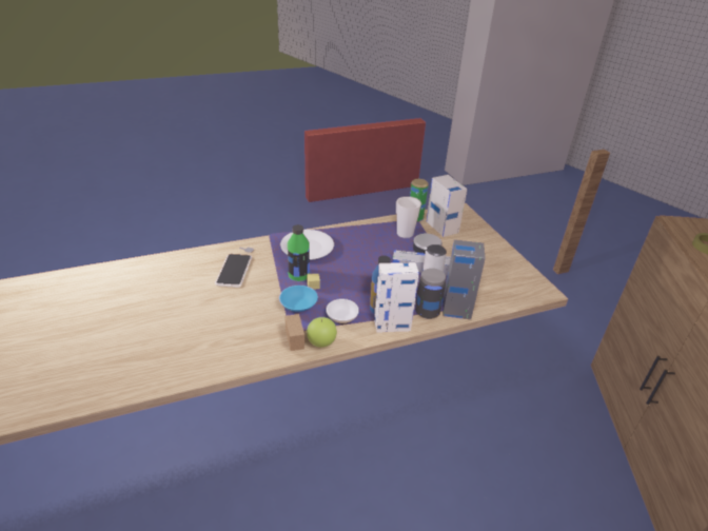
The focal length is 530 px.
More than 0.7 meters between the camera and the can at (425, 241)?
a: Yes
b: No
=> a
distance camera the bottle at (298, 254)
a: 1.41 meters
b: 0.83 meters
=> a
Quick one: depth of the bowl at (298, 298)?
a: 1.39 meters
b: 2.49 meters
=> a
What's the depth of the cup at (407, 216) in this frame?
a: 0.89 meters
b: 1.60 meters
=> b
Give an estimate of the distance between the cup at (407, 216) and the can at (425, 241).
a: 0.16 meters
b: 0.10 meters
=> b
